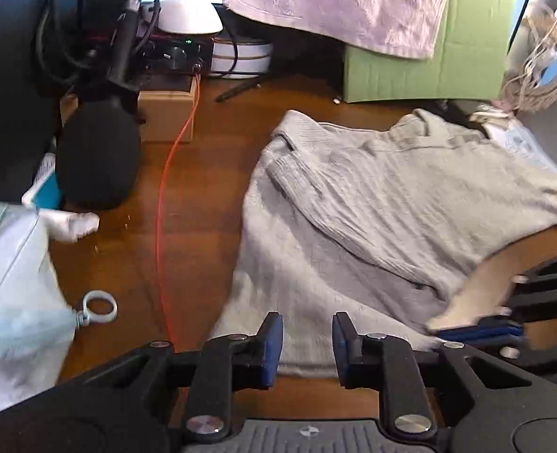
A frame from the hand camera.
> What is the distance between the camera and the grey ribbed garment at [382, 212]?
Around 28.1 cm
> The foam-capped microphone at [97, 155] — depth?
Around 21.6 cm
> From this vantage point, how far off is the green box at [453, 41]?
Around 43.0 cm
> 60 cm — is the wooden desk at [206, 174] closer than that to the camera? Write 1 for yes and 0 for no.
1
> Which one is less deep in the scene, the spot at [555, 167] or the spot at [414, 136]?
The spot at [414, 136]
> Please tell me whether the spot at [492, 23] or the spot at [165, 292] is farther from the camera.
The spot at [492, 23]
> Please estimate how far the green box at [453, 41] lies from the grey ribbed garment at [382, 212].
Around 35.3 cm
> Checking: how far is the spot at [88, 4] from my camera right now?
Around 25.1 cm
